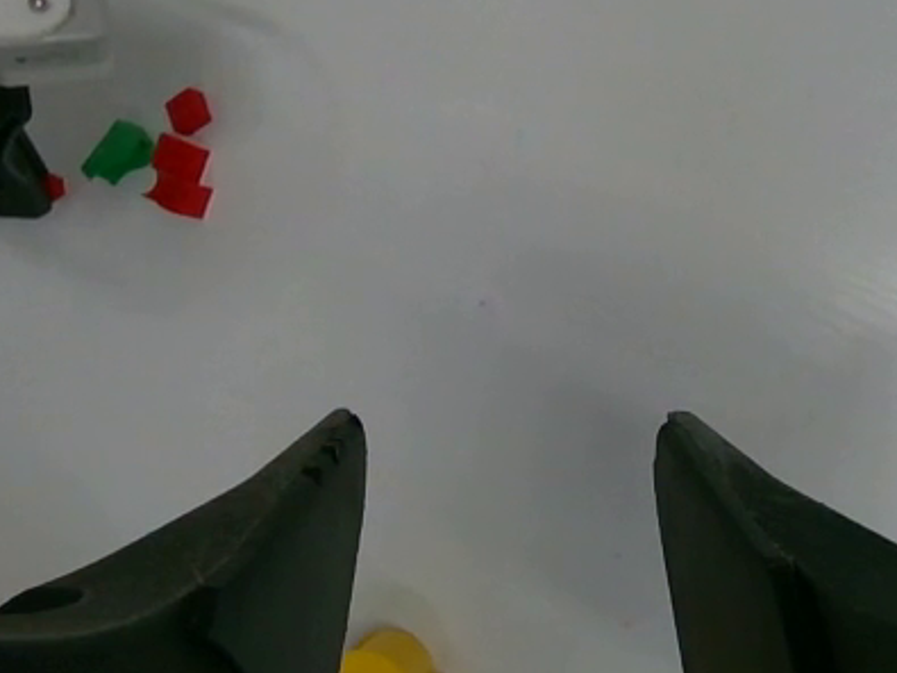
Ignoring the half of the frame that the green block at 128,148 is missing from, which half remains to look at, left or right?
left
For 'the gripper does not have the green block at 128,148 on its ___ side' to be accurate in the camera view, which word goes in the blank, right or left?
right
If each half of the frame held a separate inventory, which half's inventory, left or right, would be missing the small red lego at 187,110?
right
